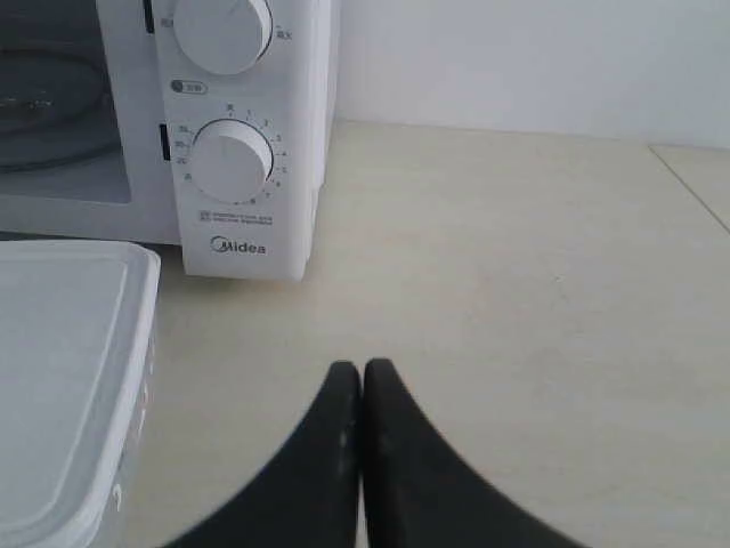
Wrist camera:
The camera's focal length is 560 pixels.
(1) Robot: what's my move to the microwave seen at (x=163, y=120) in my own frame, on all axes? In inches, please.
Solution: 4.7 inches left; 1.0 inches up; 9.9 inches forward
